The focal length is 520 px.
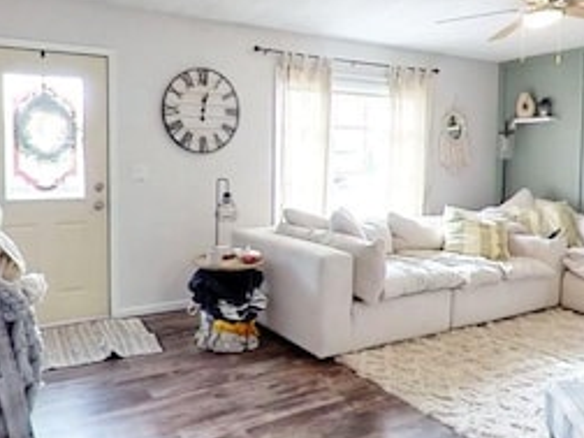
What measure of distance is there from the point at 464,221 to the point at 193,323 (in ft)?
7.50

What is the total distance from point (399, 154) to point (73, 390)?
3.60m

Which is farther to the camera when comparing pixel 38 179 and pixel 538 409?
pixel 38 179

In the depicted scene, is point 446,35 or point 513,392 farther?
point 446,35

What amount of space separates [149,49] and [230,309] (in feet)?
6.52

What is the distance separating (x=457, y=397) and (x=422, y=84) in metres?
3.22

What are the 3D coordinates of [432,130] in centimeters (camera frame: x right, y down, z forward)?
(133, -91, 536)

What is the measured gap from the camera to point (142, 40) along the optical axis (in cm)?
359

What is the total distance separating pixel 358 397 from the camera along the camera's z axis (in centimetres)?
273

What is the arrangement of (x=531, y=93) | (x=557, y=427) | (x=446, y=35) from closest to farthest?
(x=557, y=427) → (x=446, y=35) → (x=531, y=93)

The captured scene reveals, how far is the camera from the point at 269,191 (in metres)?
4.38

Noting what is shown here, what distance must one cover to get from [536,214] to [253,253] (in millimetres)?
2841

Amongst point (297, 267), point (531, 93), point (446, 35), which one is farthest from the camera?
point (531, 93)

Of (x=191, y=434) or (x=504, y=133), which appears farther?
(x=504, y=133)

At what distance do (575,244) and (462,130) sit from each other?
1513 mm

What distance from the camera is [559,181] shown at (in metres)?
5.48

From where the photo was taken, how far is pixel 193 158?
3.97m

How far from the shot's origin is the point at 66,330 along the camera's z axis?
3405 millimetres

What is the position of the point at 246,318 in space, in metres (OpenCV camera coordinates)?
(-0.32, 0.60, 3.24)

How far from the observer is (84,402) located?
249 cm

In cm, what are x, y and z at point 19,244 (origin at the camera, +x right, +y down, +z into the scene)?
(-188, 17, 329)

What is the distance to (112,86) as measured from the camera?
350 centimetres

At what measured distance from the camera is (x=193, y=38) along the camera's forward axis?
150 inches
